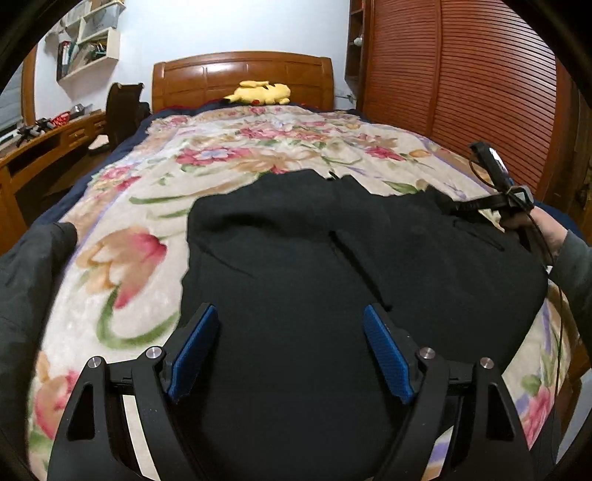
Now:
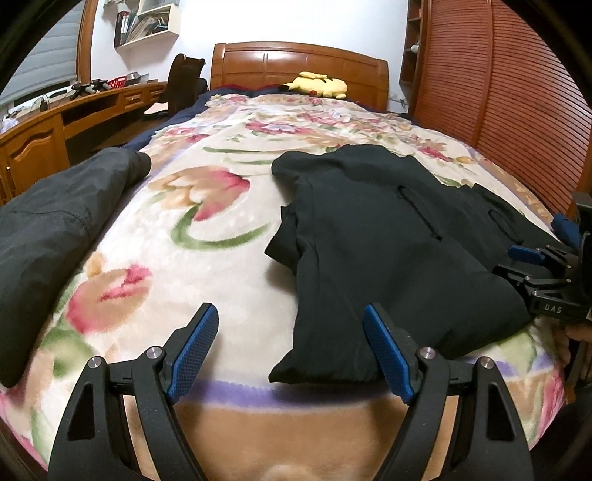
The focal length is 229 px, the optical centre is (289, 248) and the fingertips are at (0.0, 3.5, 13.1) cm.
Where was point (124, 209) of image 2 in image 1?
[57, 295]
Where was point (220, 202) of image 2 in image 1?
[136, 282]
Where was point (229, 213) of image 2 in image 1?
[145, 296]
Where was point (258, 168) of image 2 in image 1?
[177, 223]
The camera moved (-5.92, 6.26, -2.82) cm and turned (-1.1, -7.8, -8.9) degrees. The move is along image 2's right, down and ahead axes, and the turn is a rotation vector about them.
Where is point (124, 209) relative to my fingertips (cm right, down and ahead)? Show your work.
In image 1: (57, 295)
Lens distortion: too large to triangulate
Depth ≈ 23.6 cm
Right of the camera ≈ -21.3 cm
Down from the camera ≈ -5.0 cm
From the fingertips = (right, down, depth) - fingertips = (-21.3, -5.0, 23.6) - (0.0, 3.5, 13.1) = (-21.3, -8.5, 10.5) cm
If I closed now, would that point be between the fingertips? no
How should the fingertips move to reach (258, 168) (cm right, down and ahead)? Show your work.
In image 1: (177, 223)
Lens distortion: too large to triangulate
Depth ≈ 34.1 cm
Right of the camera ≈ -4.9 cm
Down from the camera ≈ -12.6 cm
From the fingertips = (right, down, depth) - fingertips = (-4.9, -12.6, 34.1) - (0.0, 3.5, 13.1) = (-4.9, -16.1, 21.0) cm
If I closed now, would that point be between the fingertips? no
